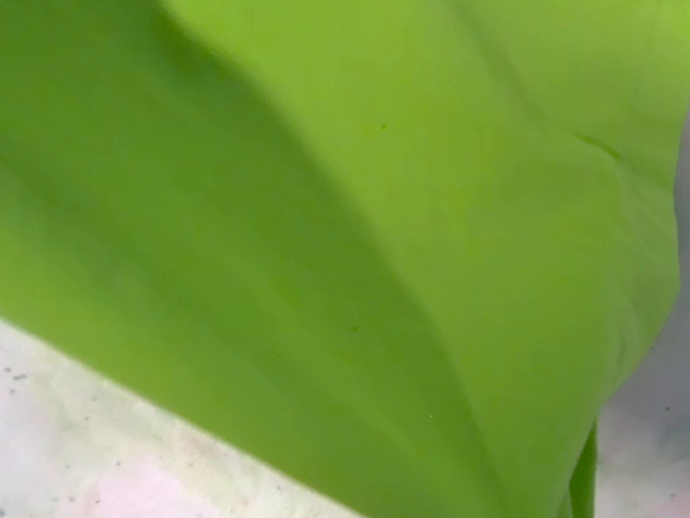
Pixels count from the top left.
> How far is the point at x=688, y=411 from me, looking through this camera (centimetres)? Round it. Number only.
16
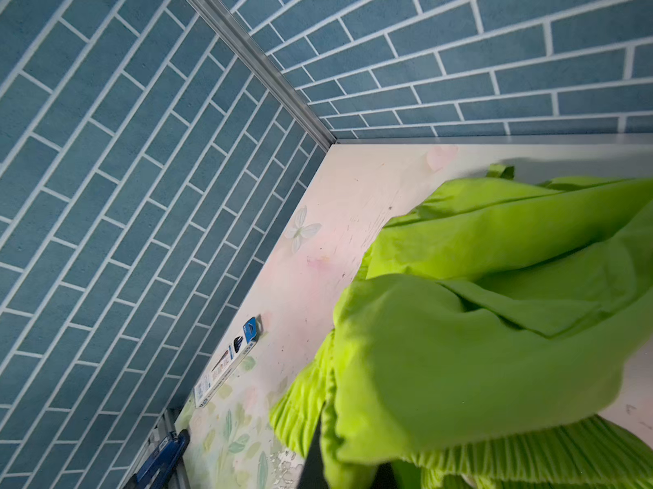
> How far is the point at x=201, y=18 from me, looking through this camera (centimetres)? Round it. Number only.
54
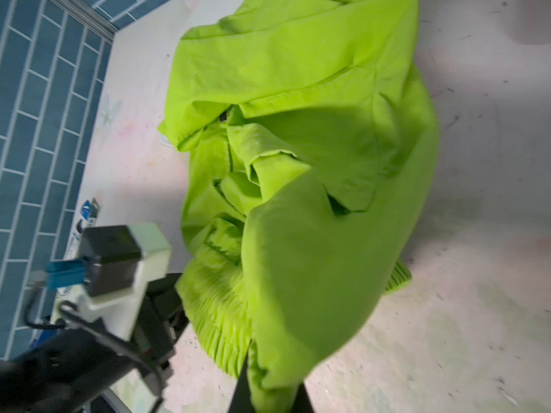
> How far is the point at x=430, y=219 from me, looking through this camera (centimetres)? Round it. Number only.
20
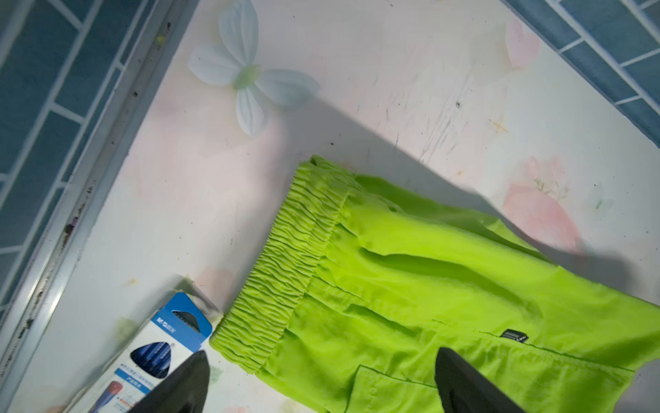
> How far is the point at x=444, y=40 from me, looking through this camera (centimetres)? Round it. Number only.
26
